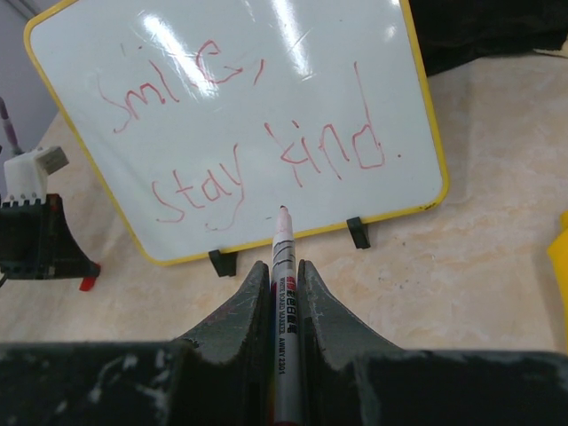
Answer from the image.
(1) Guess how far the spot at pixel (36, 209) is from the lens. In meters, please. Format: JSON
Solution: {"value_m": 0.433}
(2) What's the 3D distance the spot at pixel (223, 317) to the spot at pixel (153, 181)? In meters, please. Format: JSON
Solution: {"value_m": 0.351}
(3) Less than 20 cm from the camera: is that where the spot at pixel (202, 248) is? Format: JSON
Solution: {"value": false}
